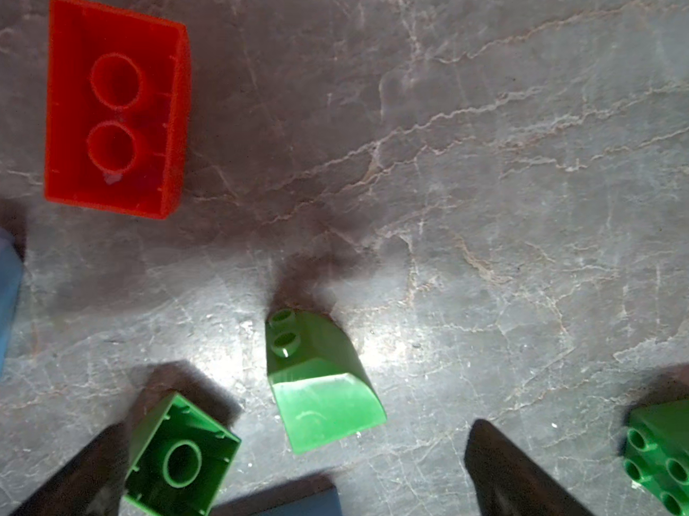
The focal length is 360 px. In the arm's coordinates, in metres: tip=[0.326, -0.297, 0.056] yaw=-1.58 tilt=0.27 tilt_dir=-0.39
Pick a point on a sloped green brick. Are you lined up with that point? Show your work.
Sloped green brick: pixel (316, 391)
Spot straight below the gripper: (288, 401)
Gap right in the image ≈ 0.009 m
Gap up in the image ≈ 0.003 m
Image right, in the arm's axes = (cos(yaw), sin(yaw)) = (cos(-1.58), sin(-1.58)) = (-0.009, -1.000)
Image up, in the arm's axes = (-sin(yaw), cos(yaw)) = (1.000, -0.009)
Move = gap right * image right + gap up * image up = 0.009 * (-0.009, -1.000) + 0.003 * (1.000, -0.009) = (0.003, -0.009) m
Goal = tip + move = (0.326, -0.297) + (0.003, -0.009) = (0.329, -0.306) m
Distance to move = sqrt(0.003^2 + (-0.009)^2) = 0.009 m
Lined up (within 0.02 m)? 0.009 < 0.02, so yes
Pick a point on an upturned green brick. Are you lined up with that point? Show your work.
Upturned green brick: pixel (181, 465)
Spot straight below the gripper: (288, 401)
Gap right in the image ≈ -0.039 m
Gap up in the image ≈ -0.033 m
Image right, in the arm's axes = (cos(yaw), sin(yaw)) = (cos(-1.58), sin(-1.58)) = (-0.009, -1.000)
Image up, in the arm's axes = (-sin(yaw), cos(yaw)) = (1.000, -0.009)
Move = gap right * image right + gap up * image up = -0.039 * (-0.009, -1.000) + (-0.033) * (1.000, -0.009) = (-0.033, 0.039) m
Goal = tip + move = (0.326, -0.297) + (-0.033, 0.039) = (0.293, -0.258) m
Distance to move = sqrt((-0.033)^2 + 0.039^2) = 0.051 m
Lined up (within 0.02 m)? 0.051 >= 0.02, so no
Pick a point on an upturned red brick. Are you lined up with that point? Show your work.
Upturned red brick: pixel (117, 107)
Spot straight below the gripper: (288, 401)
Gap right in the image ≈ -0.045 m
Gap up in the image ≈ 0.082 m
Image right, in the arm's axes = (cos(yaw), sin(yaw)) = (cos(-1.58), sin(-1.58)) = (-0.009, -1.000)
Image up, in the arm's axes = (-sin(yaw), cos(yaw)) = (1.000, -0.009)
Move = gap right * image right + gap up * image up = -0.045 * (-0.009, -1.000) + 0.082 * (1.000, -0.009) = (0.082, 0.044) m
Goal = tip + move = (0.326, -0.297) + (0.082, 0.044) = (0.408, -0.253) m
Distance to move = sqrt(0.082^2 + 0.044^2) = 0.093 m
Lined up (within 0.02 m)? 0.093 >= 0.02, so no
